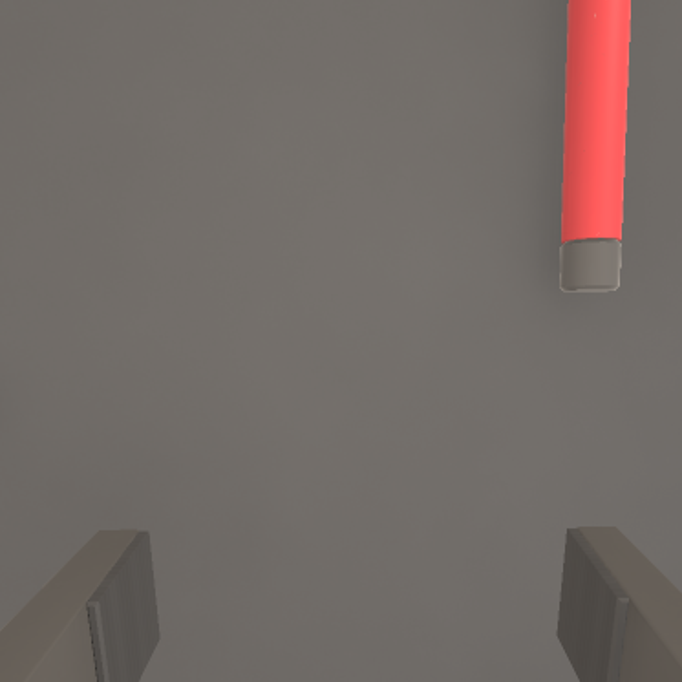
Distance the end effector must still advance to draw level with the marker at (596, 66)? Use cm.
That'd be 4.7 cm.

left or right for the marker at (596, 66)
That's right.

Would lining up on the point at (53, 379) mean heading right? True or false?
false

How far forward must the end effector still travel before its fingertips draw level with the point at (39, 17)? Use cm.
The point at (39, 17): 3.5 cm.

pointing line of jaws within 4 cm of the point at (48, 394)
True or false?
false

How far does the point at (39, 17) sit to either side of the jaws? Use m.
About 0.066 m to the left.

